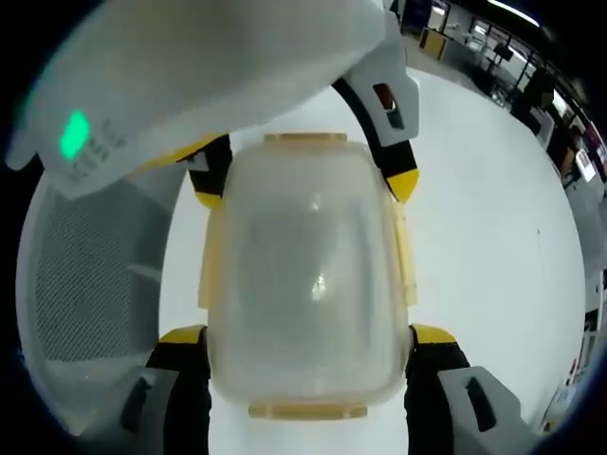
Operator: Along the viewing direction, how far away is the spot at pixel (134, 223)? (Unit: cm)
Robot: 41.9 cm
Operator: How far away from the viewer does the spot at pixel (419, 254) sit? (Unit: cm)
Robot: 17.3 cm
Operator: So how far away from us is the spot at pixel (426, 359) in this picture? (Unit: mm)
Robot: 61 mm
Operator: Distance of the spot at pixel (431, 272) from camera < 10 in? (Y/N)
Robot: Y
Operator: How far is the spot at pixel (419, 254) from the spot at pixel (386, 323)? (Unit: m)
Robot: 0.101 m
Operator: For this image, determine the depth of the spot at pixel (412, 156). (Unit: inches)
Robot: 3.4 in
